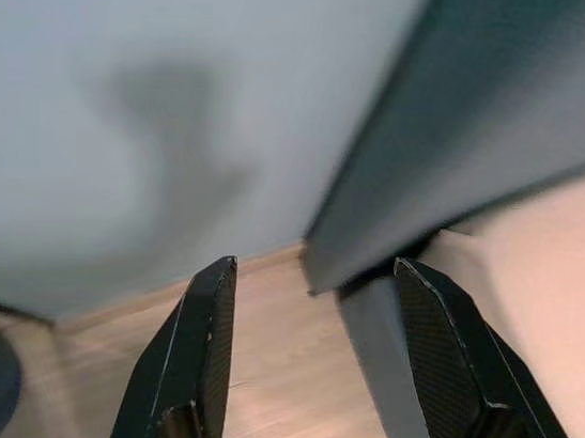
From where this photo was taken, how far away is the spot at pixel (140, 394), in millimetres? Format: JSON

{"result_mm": 68}

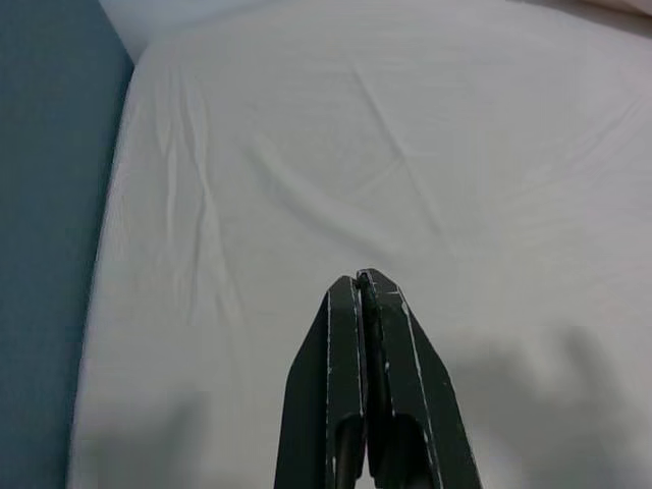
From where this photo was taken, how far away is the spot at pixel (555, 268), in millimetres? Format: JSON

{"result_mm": 397}

